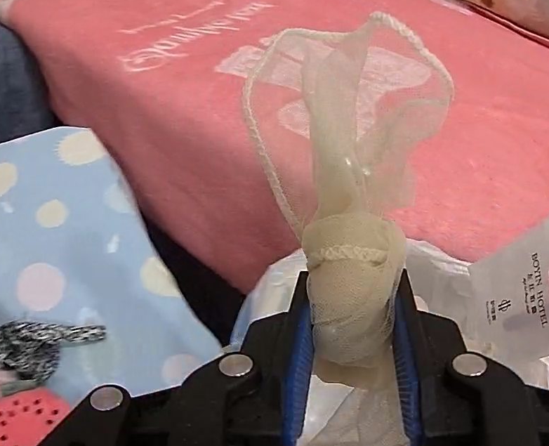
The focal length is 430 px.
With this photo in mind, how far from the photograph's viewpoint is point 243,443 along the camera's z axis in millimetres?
75

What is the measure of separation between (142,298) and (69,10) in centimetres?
47.4

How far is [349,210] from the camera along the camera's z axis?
0.13 meters

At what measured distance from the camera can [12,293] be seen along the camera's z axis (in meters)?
0.31

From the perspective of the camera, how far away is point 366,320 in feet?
0.40

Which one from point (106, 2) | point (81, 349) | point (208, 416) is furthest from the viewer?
point (106, 2)

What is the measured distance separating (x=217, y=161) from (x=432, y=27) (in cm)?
48.8

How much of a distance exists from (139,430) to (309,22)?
0.64 metres

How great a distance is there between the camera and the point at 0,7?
58.0 centimetres

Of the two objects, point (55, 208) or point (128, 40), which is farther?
point (128, 40)

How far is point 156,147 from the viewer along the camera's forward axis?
496 millimetres

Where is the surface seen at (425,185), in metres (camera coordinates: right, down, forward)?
(0.149, -0.036, 0.407)

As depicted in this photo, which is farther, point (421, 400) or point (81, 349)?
point (81, 349)

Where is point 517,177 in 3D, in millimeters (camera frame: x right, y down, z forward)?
(276, -48, 434)

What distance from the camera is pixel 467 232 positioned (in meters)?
0.38

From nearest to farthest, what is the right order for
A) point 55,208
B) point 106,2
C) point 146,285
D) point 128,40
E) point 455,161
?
point 146,285, point 55,208, point 455,161, point 128,40, point 106,2

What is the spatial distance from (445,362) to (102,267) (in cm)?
32.1

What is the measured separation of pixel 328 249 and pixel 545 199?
1.327ft

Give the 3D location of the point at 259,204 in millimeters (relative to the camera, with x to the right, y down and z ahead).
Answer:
(-16, -20, 451)

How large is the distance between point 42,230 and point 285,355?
345mm

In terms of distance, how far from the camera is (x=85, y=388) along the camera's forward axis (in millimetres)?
277

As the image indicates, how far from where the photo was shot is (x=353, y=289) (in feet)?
0.41

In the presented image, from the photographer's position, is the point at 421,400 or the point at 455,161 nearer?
the point at 421,400
